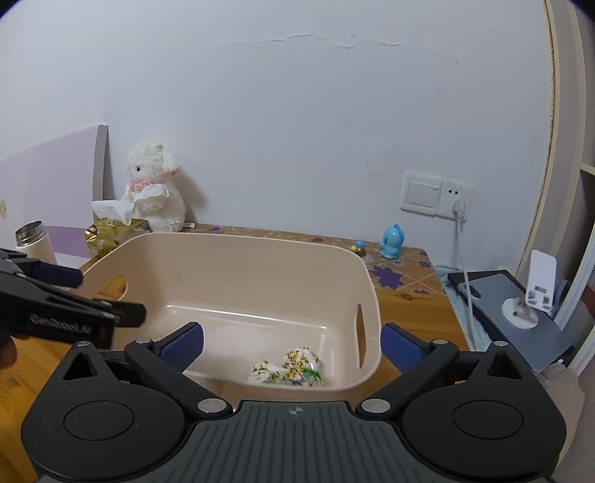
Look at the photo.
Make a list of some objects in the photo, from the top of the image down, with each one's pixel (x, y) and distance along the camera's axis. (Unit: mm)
- white plush sheep: [158, 201]; 542 mm
- gold tissue pack: [105, 234]; 492 mm
- blue toy figurine: [392, 241]; 549 mm
- small yellow toy: [359, 248]; 568 mm
- beige plastic basket: [253, 299]; 368 mm

